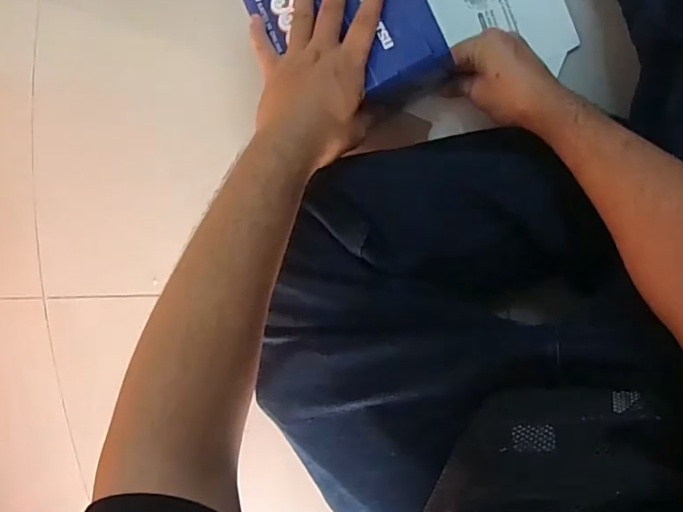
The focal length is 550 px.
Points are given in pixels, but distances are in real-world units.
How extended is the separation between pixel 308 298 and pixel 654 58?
1.073 feet

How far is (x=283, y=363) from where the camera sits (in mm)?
424

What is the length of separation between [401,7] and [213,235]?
233 millimetres

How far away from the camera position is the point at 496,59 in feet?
1.394

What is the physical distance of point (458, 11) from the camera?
0.504 m

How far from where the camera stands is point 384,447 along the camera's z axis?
1.316ft

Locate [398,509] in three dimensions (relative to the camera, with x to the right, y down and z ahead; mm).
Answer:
(41, 201, 404)

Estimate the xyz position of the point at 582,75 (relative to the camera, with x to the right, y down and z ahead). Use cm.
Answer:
(22.5, -17.8, 47.3)

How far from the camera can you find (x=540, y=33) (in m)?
0.483

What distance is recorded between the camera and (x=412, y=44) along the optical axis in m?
0.410

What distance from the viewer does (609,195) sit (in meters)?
0.337

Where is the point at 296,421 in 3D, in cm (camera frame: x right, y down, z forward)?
(-3.8, 13.1, 42.7)

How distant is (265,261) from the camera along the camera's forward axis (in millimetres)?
345

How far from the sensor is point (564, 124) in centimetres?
37.8

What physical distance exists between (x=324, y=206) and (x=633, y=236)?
226 mm
